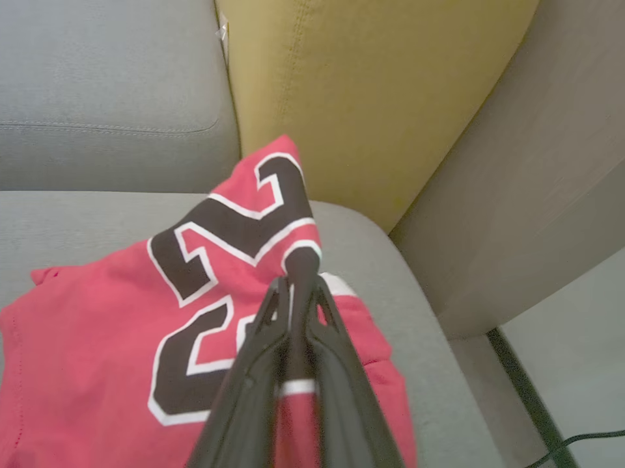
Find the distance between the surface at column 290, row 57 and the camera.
373 millimetres
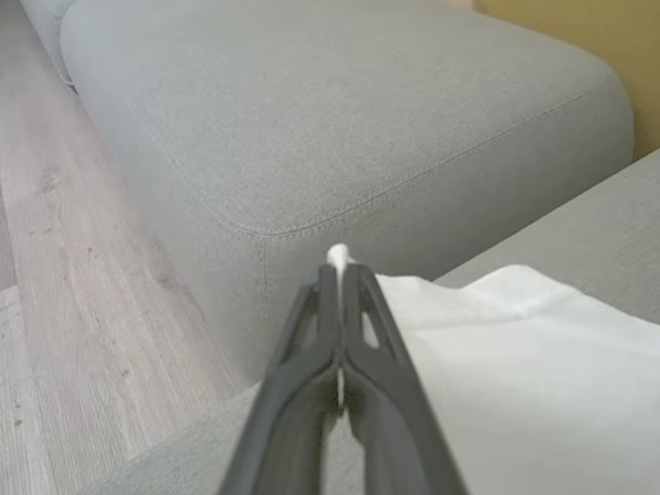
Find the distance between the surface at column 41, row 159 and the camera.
1382 millimetres
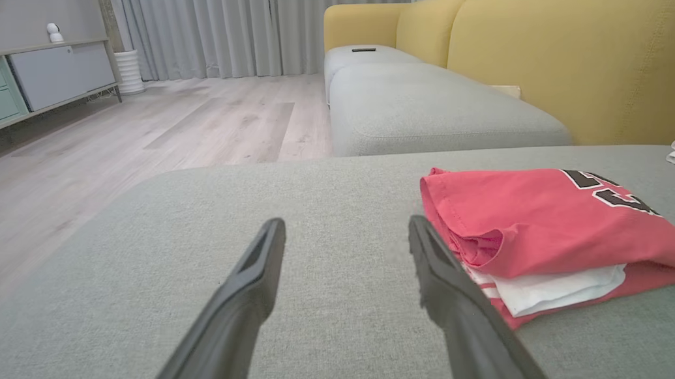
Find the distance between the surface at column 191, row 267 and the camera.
290 millimetres
